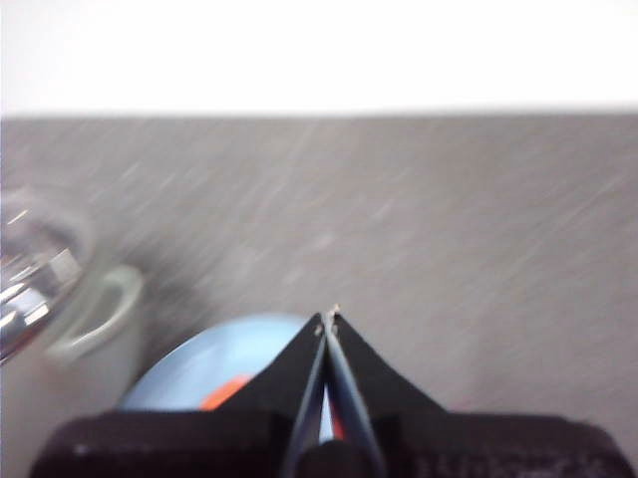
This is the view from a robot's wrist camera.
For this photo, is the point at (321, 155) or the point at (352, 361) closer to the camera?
the point at (352, 361)
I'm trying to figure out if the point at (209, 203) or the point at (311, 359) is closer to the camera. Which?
the point at (311, 359)
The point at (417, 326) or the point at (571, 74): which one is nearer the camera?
the point at (417, 326)
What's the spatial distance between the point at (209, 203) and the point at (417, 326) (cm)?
33.1 centimetres
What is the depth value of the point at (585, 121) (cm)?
66.4 centimetres
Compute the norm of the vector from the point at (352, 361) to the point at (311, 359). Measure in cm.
0.9 centimetres
